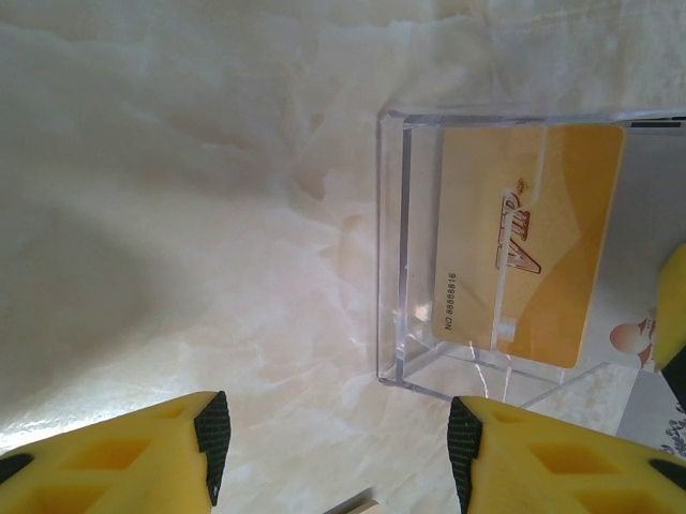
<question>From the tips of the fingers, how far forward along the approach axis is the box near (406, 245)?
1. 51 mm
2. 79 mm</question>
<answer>2.</answer>
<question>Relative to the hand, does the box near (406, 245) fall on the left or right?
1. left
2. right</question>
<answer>2.</answer>
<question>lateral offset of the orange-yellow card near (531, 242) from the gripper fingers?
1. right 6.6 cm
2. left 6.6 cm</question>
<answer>1.</answer>
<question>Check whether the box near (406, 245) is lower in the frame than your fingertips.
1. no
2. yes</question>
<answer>1.</answer>
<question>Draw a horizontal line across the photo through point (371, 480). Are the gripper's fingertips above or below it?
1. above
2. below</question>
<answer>1.</answer>
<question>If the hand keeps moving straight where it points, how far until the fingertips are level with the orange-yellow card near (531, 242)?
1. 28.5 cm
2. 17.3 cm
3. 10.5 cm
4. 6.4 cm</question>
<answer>4.</answer>
